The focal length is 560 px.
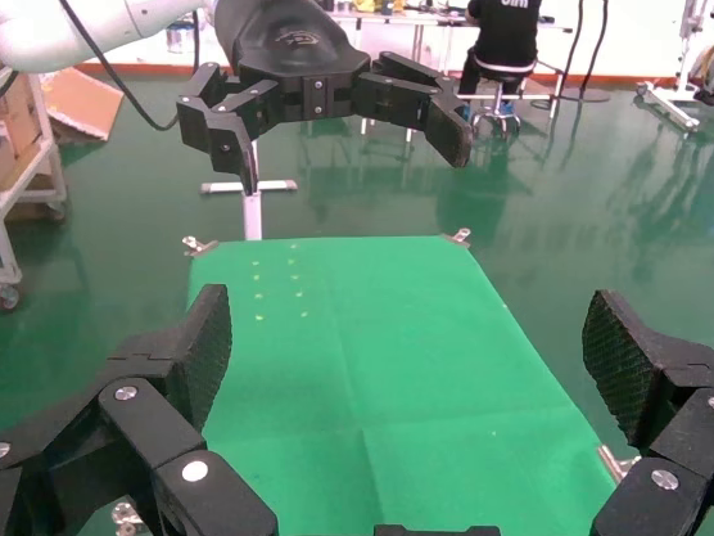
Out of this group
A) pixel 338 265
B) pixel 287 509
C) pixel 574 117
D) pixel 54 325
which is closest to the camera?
pixel 287 509

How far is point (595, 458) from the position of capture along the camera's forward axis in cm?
74.6

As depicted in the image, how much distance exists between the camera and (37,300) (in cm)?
208.8

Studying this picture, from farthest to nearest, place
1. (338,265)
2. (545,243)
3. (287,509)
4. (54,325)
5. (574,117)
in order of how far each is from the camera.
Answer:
1. (574,117)
2. (545,243)
3. (54,325)
4. (338,265)
5. (287,509)

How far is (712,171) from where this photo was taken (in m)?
3.475

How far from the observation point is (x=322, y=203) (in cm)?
310.7

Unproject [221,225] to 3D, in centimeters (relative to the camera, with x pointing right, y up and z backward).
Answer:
(-61.3, 19.3, -257.3)

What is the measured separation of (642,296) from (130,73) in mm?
4035

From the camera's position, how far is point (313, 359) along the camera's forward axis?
3.018 ft

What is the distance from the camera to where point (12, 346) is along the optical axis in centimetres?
187.9

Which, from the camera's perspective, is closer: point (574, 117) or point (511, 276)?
point (511, 276)

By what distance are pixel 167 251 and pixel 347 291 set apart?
4.988 feet

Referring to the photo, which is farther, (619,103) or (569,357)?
(619,103)

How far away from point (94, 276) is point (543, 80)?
13.054 ft

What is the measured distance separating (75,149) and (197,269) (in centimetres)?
264.6

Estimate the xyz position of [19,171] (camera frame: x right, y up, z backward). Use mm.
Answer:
(-1277, 365, -2157)

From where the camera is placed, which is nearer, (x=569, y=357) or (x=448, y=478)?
(x=448, y=478)

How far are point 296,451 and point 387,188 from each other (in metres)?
2.628

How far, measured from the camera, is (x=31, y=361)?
181.7 centimetres

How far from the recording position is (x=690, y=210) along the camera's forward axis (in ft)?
9.968

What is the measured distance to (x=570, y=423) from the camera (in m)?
0.800

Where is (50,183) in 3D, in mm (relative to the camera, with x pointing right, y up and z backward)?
(-1449, 402, -2694)

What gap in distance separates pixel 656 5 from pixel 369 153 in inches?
115.85
